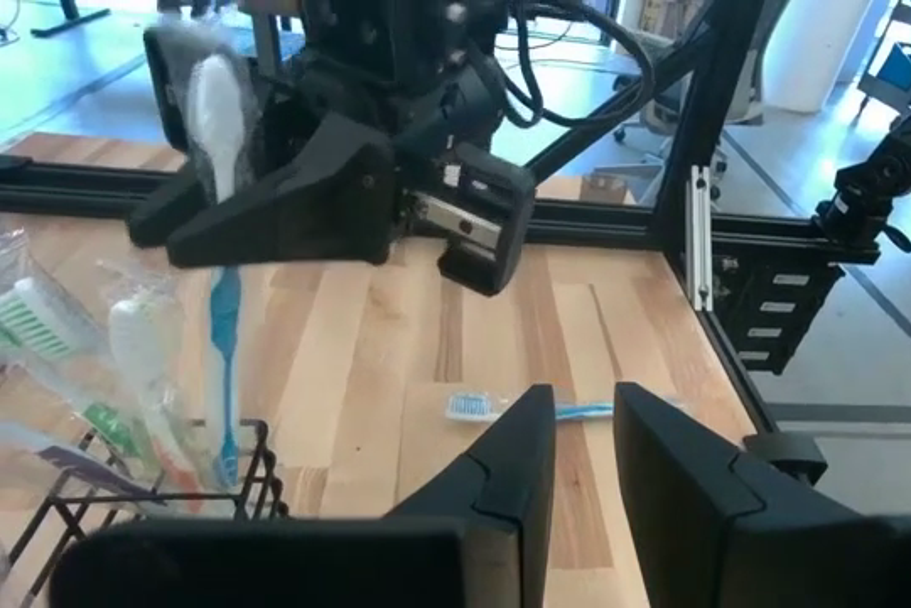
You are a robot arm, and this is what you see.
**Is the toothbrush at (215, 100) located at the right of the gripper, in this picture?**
no

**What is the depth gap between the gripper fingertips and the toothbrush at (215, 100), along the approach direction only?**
9.0 centimeters

